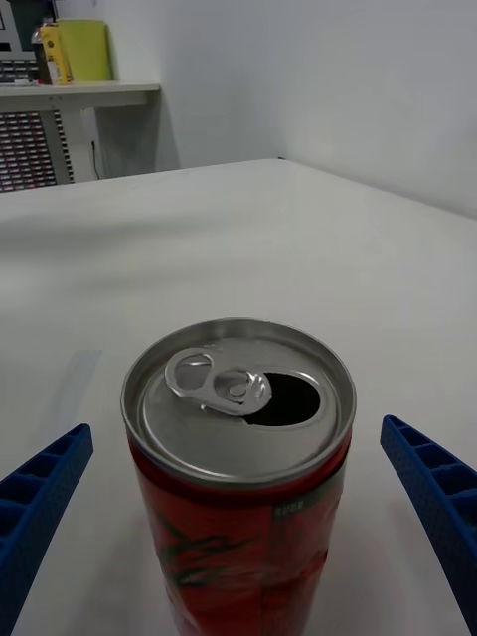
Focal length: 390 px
<question>From this vantage point, how far off is the spot at (34,617)? No need to be exact.</question>
<answer>Seen from the camera, the spot at (34,617) lies at a depth of 14 centimetres.</answer>
<question>From this vantage point, how far off is the spot at (214,298)? No need to be exact.</question>
<answer>Seen from the camera, the spot at (214,298) lies at a depth of 33 centimetres.</answer>
<question>From this vantage point, how far off is the spot at (130,230)? No need to be exact.</question>
<answer>Seen from the camera, the spot at (130,230) lies at a depth of 47 centimetres.</answer>
